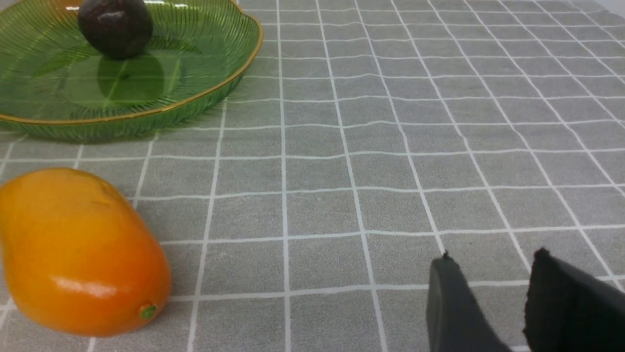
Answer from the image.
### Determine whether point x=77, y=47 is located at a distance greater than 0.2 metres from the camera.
Yes

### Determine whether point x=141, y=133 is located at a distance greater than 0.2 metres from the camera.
Yes

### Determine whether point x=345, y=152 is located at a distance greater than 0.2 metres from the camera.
Yes

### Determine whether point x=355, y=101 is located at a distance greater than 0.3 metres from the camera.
Yes

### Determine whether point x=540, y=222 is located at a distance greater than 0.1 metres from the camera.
Yes

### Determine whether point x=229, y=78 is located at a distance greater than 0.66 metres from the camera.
No

